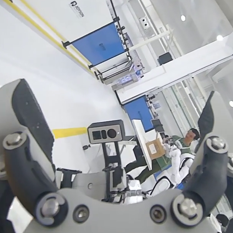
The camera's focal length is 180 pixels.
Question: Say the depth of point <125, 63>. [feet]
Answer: approximately 16.1 feet

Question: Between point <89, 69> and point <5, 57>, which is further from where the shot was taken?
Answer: point <89, 69>

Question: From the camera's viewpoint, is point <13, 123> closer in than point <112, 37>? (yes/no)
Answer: yes

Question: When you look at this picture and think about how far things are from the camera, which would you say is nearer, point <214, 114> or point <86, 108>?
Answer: point <214, 114>

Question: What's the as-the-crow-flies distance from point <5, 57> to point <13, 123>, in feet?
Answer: approximately 6.2 feet

